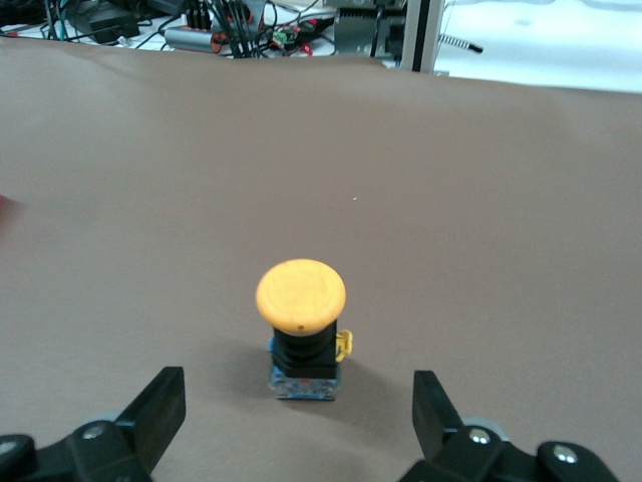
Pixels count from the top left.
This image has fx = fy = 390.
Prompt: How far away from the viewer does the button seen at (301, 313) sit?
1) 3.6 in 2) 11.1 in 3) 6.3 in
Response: 3) 6.3 in

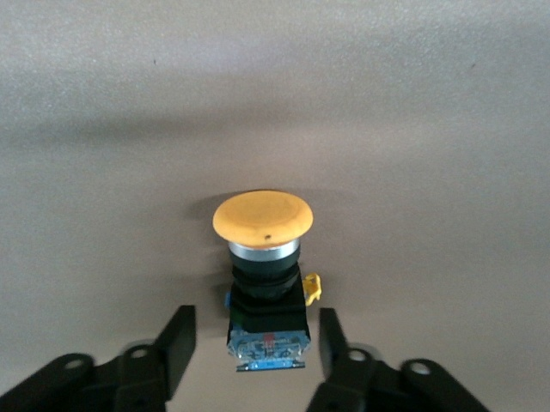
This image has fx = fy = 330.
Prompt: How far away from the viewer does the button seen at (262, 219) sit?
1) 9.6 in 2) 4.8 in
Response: 2) 4.8 in

